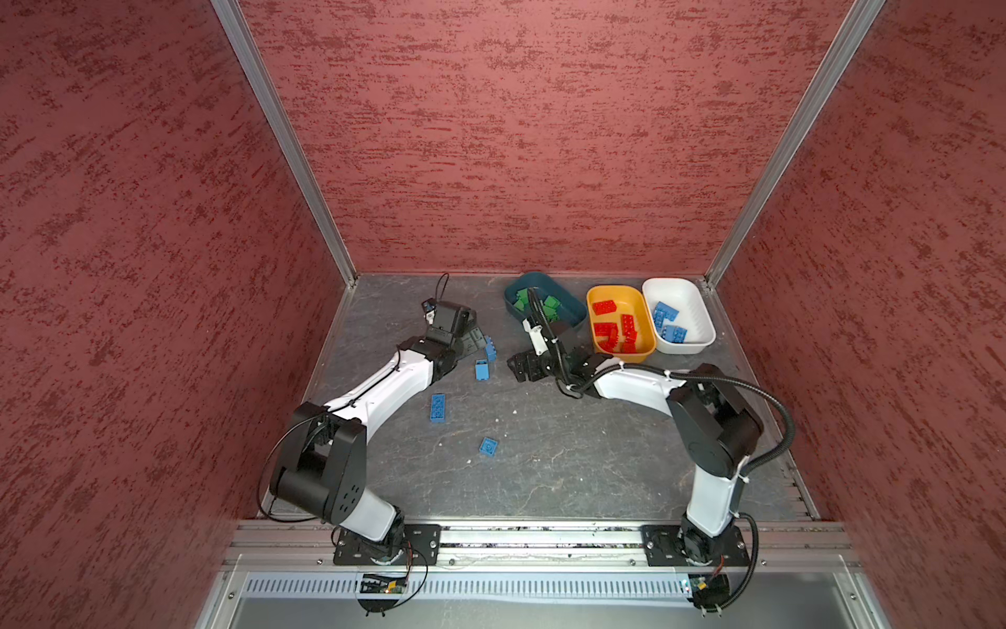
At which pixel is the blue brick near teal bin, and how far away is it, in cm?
(438, 402), 94.0 cm
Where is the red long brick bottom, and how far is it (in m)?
(606, 307), 1.127 m
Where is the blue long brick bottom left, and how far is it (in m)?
(488, 446), 0.875 m
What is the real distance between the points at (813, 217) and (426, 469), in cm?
104.2
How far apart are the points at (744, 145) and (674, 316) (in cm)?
46.9
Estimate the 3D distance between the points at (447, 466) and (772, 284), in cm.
93.5
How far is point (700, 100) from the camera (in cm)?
84.1
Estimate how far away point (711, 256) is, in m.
1.213
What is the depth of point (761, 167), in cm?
97.7
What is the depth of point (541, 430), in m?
0.915
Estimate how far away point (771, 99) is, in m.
0.848
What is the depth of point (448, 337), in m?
0.696
